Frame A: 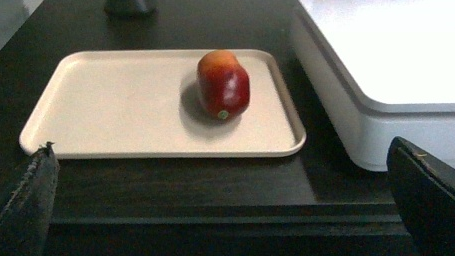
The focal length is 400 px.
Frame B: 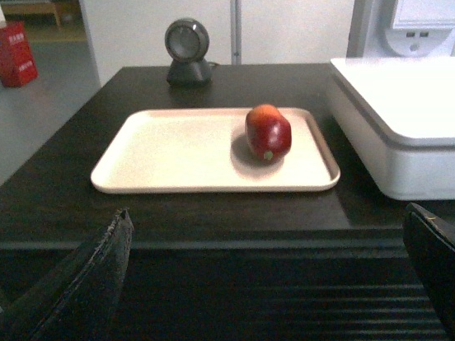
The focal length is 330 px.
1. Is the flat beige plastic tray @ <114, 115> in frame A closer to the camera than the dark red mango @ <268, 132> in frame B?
no
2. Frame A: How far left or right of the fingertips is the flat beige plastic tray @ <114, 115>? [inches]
left by 3.5 inches
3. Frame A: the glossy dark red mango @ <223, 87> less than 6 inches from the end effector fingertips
no
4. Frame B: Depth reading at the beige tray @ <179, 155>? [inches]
18.1 inches
